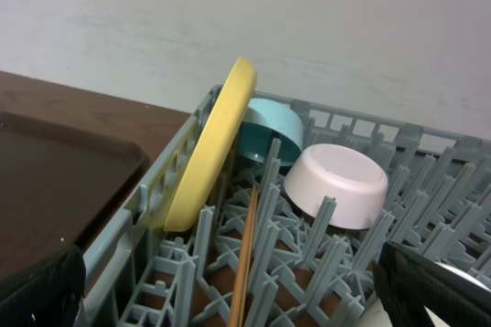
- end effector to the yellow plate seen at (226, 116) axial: 6.1 inches
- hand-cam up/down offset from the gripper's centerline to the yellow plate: 0.2 inches up
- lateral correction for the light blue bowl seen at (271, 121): right
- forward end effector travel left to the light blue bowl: 10.7 inches
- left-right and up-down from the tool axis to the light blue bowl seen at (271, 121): 2.1 inches right; 1.3 inches down
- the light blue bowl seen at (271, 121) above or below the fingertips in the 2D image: above
